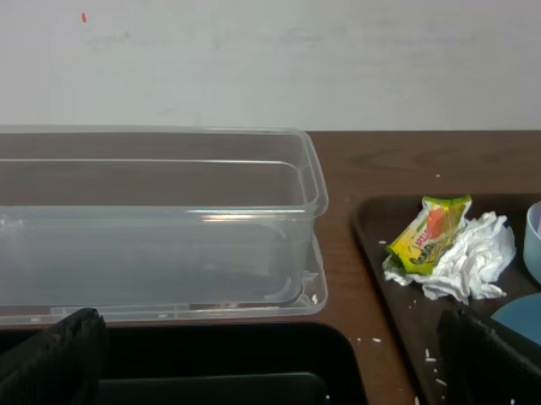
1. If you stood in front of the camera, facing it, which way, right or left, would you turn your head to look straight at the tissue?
Left.
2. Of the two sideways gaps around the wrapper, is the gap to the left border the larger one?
Yes.
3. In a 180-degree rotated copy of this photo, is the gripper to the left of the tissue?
No.
